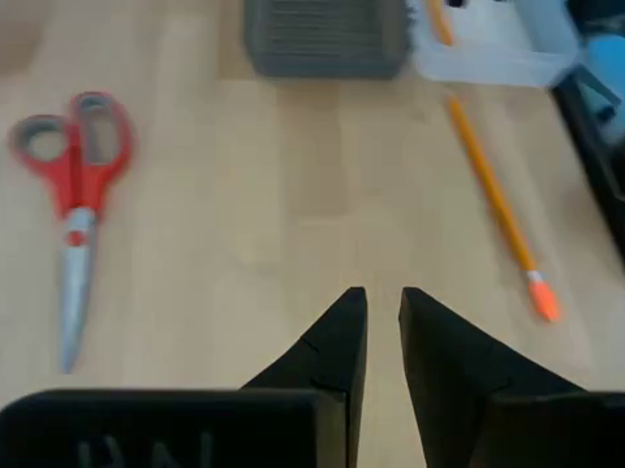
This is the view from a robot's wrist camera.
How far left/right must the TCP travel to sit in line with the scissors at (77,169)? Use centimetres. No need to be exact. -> left: 19 centimetres
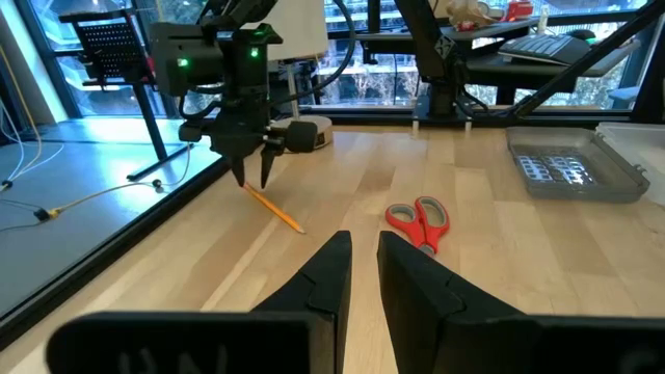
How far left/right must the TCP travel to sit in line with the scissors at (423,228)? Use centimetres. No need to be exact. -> right: 9 centimetres
